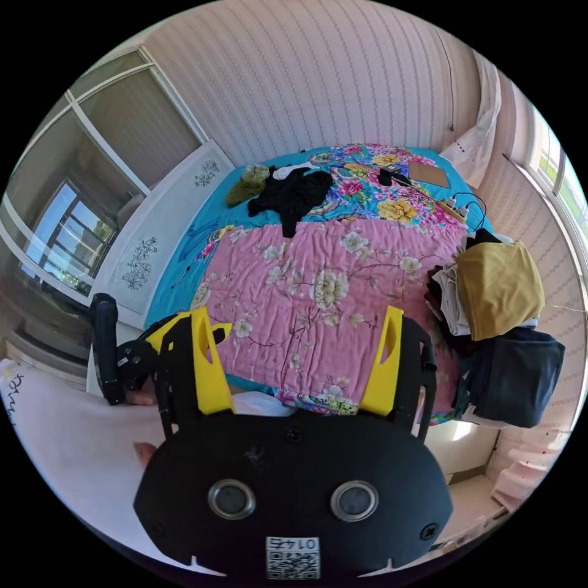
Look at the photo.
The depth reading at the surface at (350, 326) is 56.3 cm.
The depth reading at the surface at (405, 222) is 66.1 cm.
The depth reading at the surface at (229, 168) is 141.6 cm.
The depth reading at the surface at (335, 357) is 54.2 cm.
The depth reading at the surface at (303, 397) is 53.1 cm.
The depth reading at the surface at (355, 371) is 50.5 cm.
